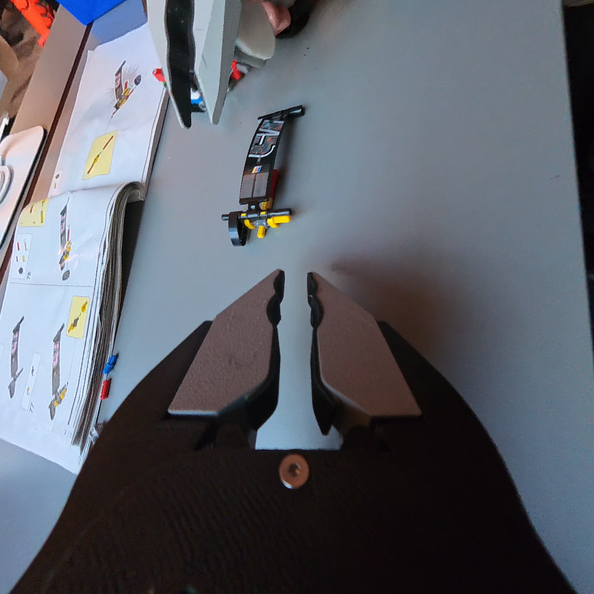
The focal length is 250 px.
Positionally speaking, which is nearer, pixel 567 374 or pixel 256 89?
pixel 567 374

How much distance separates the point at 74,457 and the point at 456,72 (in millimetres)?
404

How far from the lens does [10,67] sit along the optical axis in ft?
1.11

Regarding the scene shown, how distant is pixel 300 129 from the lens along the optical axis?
0.20 meters

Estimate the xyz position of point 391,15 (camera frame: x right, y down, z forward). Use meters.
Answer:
(0.072, -0.212, 0.188)

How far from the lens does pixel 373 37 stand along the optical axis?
0.19 metres

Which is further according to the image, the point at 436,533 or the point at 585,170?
the point at 585,170

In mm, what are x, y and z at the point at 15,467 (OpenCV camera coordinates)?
(-272, 164, 240)

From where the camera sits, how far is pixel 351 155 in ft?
0.58

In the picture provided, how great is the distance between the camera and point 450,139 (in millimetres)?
152

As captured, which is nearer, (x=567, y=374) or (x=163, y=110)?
(x=567, y=374)

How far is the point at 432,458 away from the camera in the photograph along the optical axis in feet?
0.18

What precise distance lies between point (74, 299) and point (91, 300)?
3.1 cm

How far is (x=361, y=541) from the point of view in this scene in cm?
4.1

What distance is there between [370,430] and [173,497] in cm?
4.4

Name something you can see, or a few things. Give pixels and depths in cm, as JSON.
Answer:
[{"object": "small blue pin", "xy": [110, 363], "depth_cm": 21.7}, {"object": "open white instruction booklet", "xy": [64, 257], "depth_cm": 26.6}, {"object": "small red pin", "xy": [105, 387], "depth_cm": 21.4}]

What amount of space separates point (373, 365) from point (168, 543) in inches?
2.40

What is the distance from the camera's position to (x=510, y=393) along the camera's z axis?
0.381 ft
